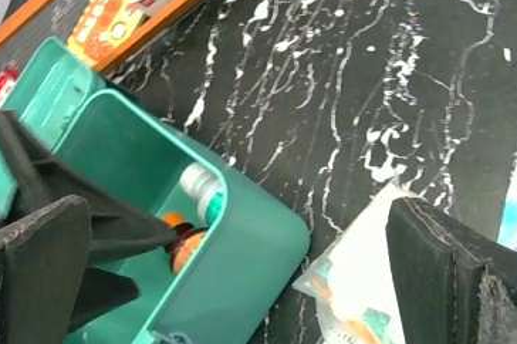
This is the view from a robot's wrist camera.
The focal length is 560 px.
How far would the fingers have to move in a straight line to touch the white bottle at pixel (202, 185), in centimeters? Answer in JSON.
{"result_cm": 27.7}
